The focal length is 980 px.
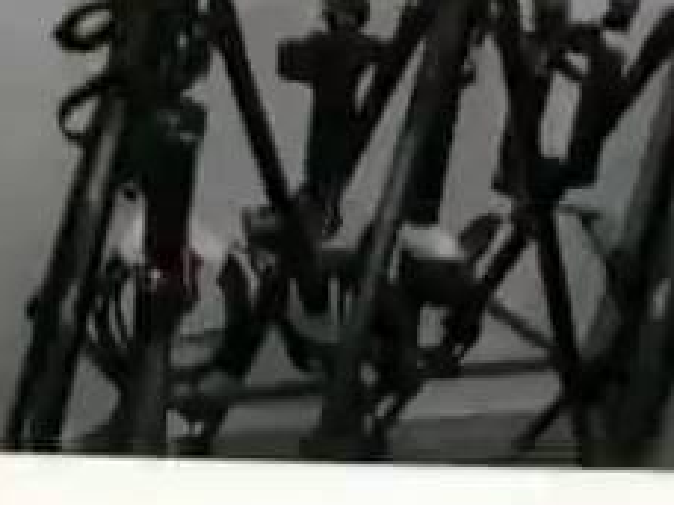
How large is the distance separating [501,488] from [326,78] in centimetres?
52.7

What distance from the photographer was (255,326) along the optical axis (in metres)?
0.95

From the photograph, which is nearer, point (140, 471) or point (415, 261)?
point (140, 471)

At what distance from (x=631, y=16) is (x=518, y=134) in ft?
0.67

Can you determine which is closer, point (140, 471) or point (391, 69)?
point (140, 471)

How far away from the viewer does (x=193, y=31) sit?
2.284 ft

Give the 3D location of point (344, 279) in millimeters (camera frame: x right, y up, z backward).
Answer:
(6, -27, -928)

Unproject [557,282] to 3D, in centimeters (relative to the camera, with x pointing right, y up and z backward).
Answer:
(23.5, -3.4, -106.0)

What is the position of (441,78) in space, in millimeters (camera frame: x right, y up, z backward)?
(93, 154, -897)

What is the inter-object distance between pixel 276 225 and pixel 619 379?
1.295 feet

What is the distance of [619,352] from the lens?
1007mm

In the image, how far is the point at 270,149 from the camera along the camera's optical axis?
0.92 metres

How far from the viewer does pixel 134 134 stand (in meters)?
0.74

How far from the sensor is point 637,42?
1070 millimetres

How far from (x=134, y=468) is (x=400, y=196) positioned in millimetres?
589

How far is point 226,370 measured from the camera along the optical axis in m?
0.96

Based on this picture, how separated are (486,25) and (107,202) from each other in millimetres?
376

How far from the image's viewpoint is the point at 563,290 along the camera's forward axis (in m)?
1.06

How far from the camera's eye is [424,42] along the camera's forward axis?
0.88 m

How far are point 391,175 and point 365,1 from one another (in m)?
0.16
